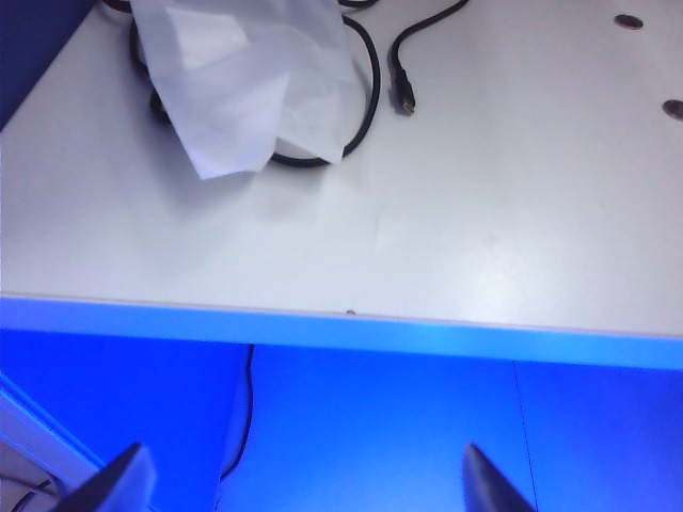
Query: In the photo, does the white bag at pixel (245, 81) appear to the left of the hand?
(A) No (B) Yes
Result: B
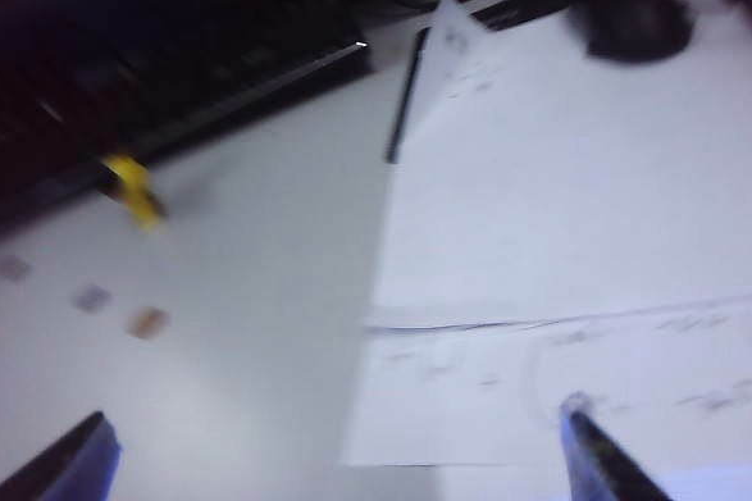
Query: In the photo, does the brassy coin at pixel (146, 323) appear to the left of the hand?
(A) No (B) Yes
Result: B
